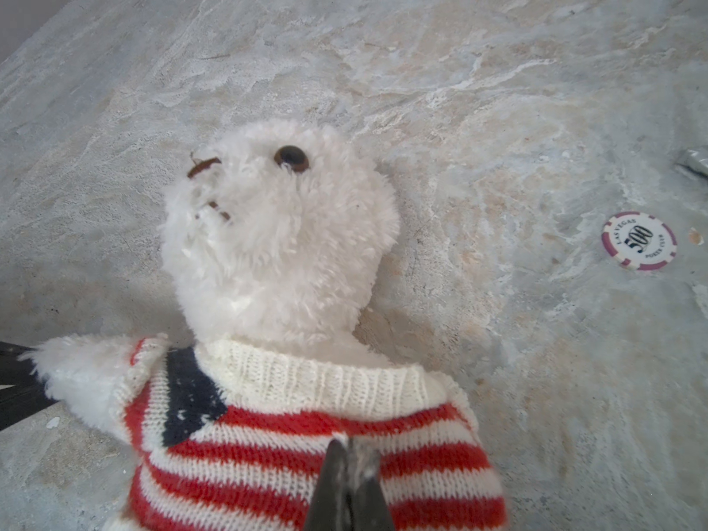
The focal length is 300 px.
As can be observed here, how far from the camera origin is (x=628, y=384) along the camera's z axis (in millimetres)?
172

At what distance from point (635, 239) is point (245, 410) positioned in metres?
0.25

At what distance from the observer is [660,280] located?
0.20m

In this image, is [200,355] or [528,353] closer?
[200,355]

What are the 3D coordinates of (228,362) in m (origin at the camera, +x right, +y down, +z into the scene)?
(-0.048, 0.035, 0.110)

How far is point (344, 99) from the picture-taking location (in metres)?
0.30

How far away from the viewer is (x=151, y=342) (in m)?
0.13

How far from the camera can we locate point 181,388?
0.11 meters

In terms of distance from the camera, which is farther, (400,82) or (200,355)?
(400,82)

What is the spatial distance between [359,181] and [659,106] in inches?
10.02

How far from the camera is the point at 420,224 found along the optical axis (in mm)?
228

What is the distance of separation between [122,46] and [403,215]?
42.6 centimetres

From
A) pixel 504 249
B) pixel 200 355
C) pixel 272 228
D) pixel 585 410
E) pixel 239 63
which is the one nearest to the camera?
pixel 200 355

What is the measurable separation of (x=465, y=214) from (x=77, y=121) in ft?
1.38

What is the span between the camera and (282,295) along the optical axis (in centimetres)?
13.2

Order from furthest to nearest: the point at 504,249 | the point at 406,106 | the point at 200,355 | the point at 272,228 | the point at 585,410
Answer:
the point at 406,106, the point at 504,249, the point at 585,410, the point at 272,228, the point at 200,355

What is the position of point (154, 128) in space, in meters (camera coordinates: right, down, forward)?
(-0.208, -0.132, 0.309)

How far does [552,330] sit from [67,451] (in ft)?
1.06

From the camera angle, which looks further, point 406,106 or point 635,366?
point 406,106

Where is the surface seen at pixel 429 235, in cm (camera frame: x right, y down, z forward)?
(5.5, -2.0, 22.4)

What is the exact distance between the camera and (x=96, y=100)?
1.117ft

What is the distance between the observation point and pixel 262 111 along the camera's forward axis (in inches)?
11.87

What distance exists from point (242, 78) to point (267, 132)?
7.43 inches
